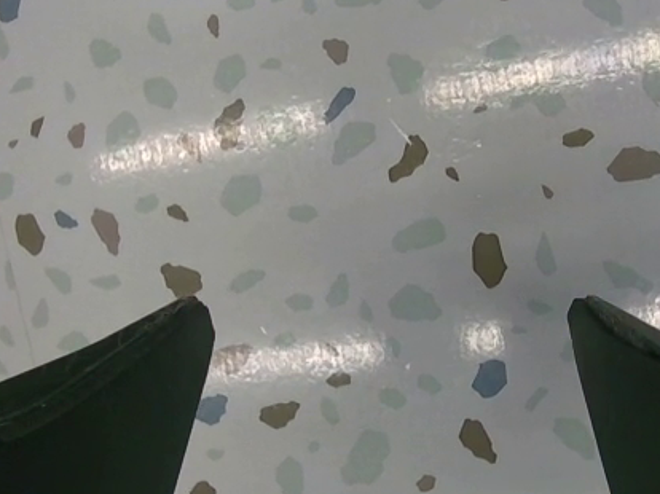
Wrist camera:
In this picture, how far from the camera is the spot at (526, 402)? ~22.9 cm
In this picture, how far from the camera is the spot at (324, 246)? ~24.6 cm
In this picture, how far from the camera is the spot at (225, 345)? ~26.8 cm
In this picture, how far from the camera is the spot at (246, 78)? ~24.6 cm
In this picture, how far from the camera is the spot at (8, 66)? ~28.2 cm
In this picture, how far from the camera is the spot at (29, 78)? ~27.9 cm
